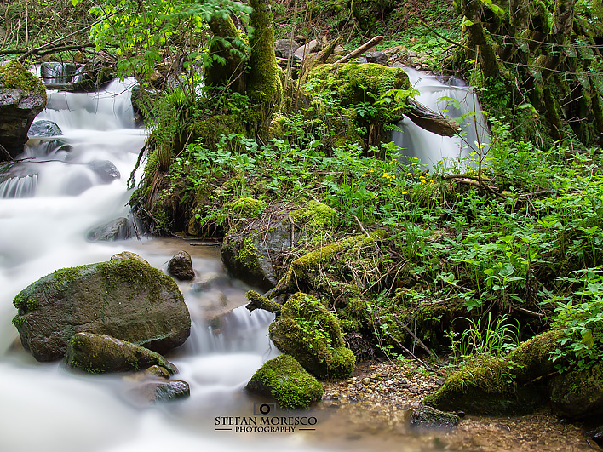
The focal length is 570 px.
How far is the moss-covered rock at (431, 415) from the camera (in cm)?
327.1
